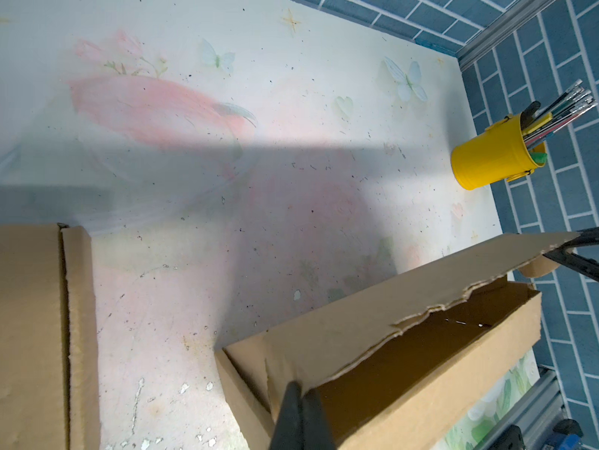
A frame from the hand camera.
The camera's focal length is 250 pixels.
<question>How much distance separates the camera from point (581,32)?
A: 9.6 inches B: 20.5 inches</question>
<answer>B: 20.5 inches</answer>
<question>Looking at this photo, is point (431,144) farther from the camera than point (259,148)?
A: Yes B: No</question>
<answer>A: Yes</answer>
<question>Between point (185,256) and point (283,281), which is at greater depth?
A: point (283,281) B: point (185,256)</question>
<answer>A: point (283,281)</answer>
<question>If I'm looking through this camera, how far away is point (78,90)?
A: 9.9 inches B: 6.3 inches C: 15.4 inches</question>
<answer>A: 9.9 inches</answer>
